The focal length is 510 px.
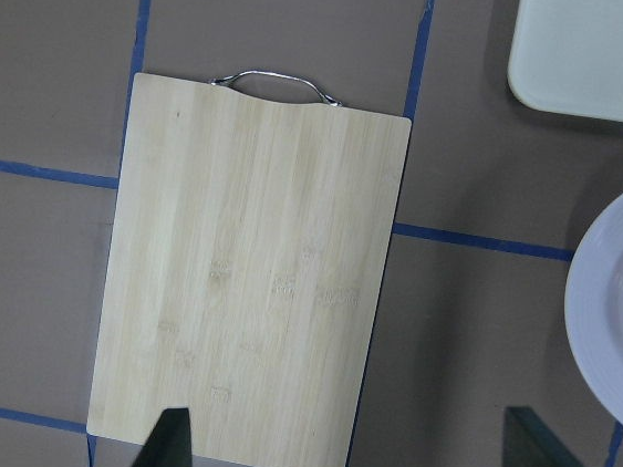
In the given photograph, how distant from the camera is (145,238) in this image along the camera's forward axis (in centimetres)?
45.8

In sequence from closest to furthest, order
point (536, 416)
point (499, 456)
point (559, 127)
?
point (536, 416)
point (559, 127)
point (499, 456)

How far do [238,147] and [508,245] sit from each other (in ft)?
0.829

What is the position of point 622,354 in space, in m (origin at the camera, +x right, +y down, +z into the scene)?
(0.274, 0.107, 0.455)

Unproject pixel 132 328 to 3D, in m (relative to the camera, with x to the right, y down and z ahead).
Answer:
(-0.164, 0.087, 0.466)

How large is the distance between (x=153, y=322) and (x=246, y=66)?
0.243 metres

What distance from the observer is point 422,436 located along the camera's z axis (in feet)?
1.562

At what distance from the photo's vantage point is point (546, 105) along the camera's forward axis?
0.435 metres

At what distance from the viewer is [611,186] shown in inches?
17.69

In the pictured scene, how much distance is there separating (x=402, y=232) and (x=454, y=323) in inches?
3.74

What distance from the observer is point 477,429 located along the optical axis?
47.3 centimetres

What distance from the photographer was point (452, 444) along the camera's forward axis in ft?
1.561

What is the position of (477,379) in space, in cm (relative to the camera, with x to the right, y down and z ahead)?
(15.1, 13.2, 46.9)

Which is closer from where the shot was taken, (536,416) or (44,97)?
(536,416)

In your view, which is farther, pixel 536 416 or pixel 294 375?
pixel 294 375

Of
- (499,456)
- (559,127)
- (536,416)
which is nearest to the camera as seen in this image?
(536,416)

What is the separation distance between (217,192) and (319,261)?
0.358 ft

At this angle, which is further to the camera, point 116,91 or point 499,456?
point 499,456

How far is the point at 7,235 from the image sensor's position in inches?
18.50

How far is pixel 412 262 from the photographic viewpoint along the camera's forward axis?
1.510 ft

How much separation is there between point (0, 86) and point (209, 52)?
0.632ft

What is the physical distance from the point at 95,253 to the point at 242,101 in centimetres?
19.4

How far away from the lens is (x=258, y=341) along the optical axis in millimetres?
463
